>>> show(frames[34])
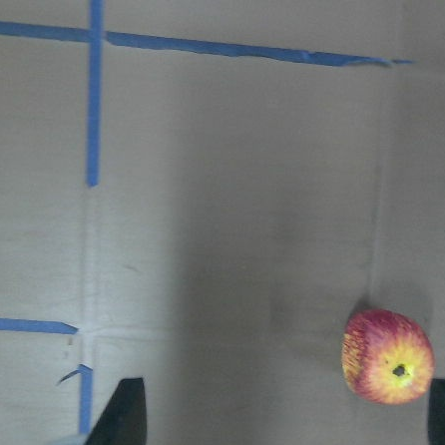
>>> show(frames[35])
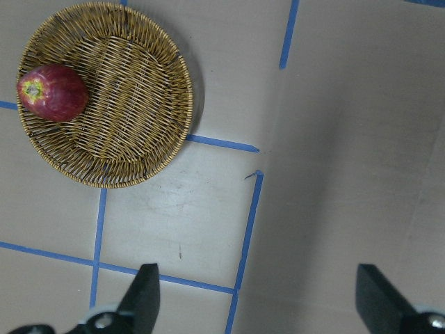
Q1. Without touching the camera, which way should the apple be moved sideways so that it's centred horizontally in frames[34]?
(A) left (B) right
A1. A

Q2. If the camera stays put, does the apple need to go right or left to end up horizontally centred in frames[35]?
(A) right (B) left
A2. A

